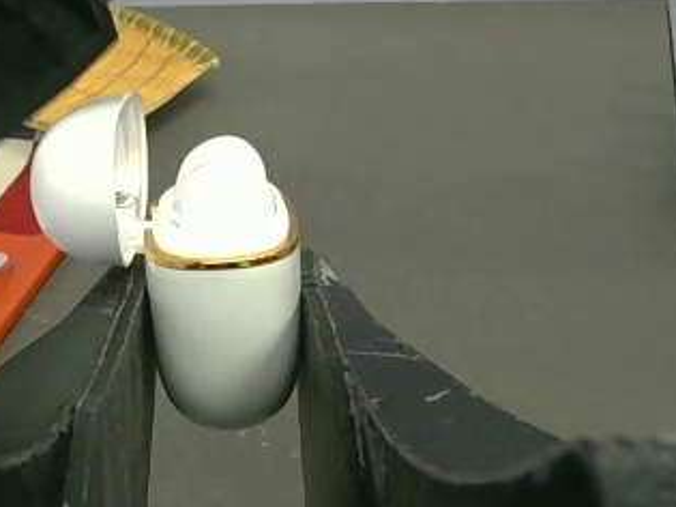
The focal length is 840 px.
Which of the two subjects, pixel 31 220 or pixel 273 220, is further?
pixel 31 220

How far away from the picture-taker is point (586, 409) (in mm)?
399

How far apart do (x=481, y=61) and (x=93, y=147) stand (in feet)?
1.834

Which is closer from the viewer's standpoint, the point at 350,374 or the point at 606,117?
the point at 350,374

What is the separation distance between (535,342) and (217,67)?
1.210ft

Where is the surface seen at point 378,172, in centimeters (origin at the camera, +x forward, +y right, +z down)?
(54.5, 2.5, -5.2)

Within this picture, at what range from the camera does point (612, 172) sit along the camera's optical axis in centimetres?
52.1

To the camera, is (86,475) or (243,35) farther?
(243,35)

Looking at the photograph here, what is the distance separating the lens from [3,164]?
59.4 centimetres

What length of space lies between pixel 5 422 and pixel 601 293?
40.8cm

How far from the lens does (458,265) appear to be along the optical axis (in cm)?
47.5

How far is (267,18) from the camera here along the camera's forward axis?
733mm

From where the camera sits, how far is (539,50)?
639 millimetres

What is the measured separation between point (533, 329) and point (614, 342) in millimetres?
37

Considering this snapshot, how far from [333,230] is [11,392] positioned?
42.4 cm

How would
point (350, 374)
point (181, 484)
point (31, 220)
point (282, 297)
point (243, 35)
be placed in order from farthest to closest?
point (243, 35)
point (31, 220)
point (181, 484)
point (282, 297)
point (350, 374)

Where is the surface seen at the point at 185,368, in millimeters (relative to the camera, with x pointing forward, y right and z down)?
(118, -22, 16)

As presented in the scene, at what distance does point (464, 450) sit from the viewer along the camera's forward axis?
7.4 centimetres

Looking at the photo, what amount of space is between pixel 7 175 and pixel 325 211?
0.788 feet

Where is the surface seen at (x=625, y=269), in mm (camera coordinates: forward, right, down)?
(462, 147, 7)

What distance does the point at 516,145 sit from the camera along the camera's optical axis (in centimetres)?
55.2

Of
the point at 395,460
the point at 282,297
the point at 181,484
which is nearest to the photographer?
the point at 395,460

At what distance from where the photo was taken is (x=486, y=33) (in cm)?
66.9
